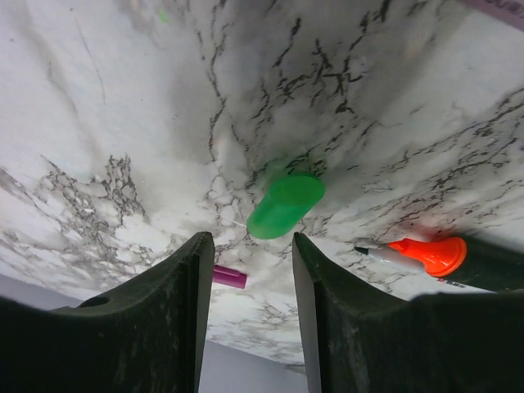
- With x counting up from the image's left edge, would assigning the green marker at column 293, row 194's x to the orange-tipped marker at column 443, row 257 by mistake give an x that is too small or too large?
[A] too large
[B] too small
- [B] too small
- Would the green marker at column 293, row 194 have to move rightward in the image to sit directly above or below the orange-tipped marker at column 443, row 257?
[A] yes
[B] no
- [A] yes
